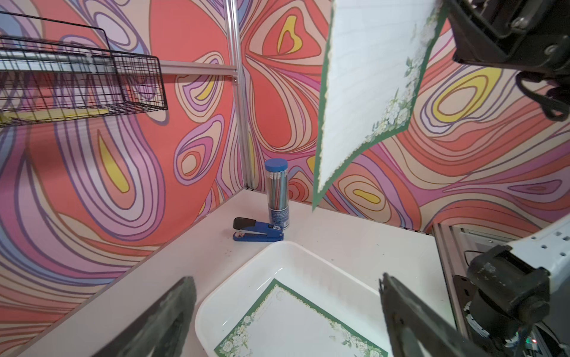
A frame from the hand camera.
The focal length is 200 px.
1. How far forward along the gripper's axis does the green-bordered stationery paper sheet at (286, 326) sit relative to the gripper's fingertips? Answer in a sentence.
Depth-wise, along the approach, the green-bordered stationery paper sheet at (286, 326) lies in front of the fingers by 15.4 cm.
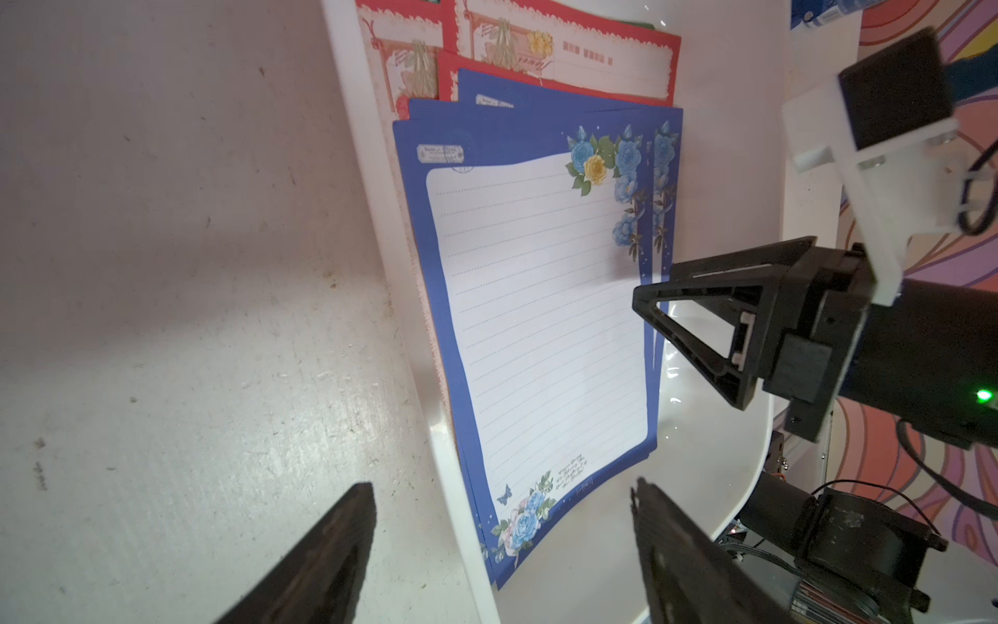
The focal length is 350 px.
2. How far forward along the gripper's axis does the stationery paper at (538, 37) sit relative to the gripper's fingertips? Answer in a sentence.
Depth-wise, along the approach, the stationery paper at (538, 37) lies in front of the fingers by 16.8 cm.
